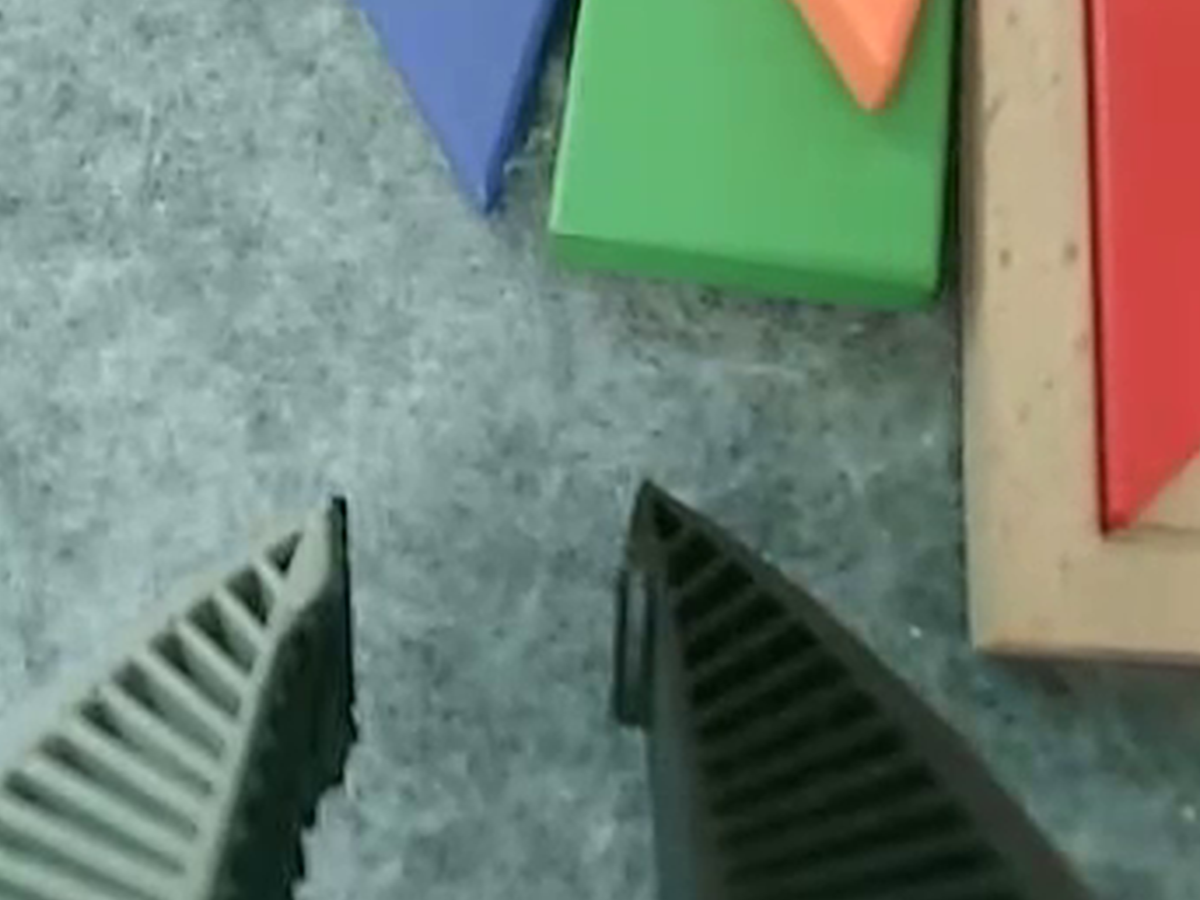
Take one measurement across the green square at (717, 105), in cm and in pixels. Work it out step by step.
Actual span ≈ 3.4 cm
Opposite edges: (568, 84), (949, 139)
Span in pixels = √((949 − 568)² + (139 − 84)²) = 385 px
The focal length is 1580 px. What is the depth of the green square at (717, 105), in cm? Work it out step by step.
Distance = focal length × actual span / span in pixels = 1580 × 3.4 / 385 = 14.0 cm
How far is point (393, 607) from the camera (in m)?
0.142
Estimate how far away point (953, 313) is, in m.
0.145
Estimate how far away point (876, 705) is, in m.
0.102
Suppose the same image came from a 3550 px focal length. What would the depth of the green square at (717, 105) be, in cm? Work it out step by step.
Distance = focal length × actual span / span in pixels = 3550 × 3.4 / 385 = 31.4 cm
